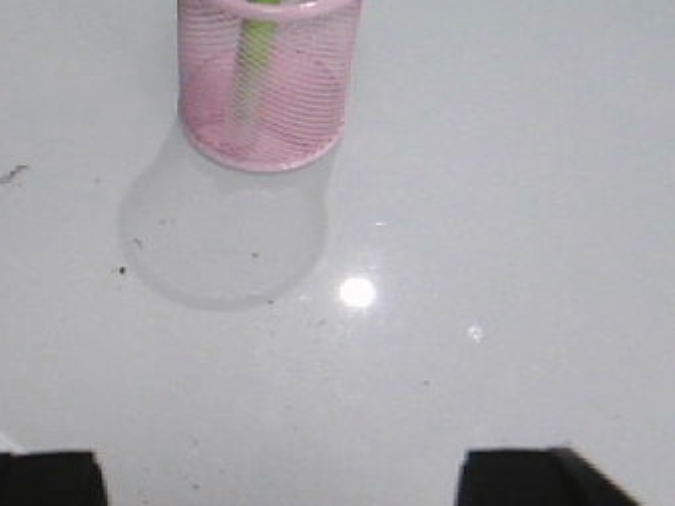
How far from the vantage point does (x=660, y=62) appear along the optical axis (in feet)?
1.722

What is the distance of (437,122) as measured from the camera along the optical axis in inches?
19.09

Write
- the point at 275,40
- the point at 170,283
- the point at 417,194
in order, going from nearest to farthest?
the point at 275,40 < the point at 170,283 < the point at 417,194

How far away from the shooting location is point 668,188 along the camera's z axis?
47.5 cm

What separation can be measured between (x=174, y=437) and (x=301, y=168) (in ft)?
0.481

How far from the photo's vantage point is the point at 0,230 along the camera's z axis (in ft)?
1.384

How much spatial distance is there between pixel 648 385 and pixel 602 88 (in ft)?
0.550

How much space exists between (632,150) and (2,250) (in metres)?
0.298

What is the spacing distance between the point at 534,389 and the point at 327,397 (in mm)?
84

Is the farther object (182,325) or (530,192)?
(530,192)

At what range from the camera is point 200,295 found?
1.356 ft

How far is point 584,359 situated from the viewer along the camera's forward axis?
16.35 inches

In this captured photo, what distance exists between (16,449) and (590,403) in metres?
0.226

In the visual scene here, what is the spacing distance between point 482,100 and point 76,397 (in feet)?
0.814

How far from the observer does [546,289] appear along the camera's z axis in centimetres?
43.4

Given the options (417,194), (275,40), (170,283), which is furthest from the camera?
(417,194)

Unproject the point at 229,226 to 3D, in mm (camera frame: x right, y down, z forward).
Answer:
(-48, -12, 436)

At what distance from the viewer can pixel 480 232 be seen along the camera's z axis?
17.66 inches

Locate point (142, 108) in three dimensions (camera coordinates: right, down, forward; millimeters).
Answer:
(-95, -70, 471)

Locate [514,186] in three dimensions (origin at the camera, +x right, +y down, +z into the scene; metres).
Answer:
(0.082, -0.031, 0.466)

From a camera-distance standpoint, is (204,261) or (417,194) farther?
(417,194)

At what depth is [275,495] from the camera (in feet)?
1.200

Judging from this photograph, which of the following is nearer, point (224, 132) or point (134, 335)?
point (134, 335)
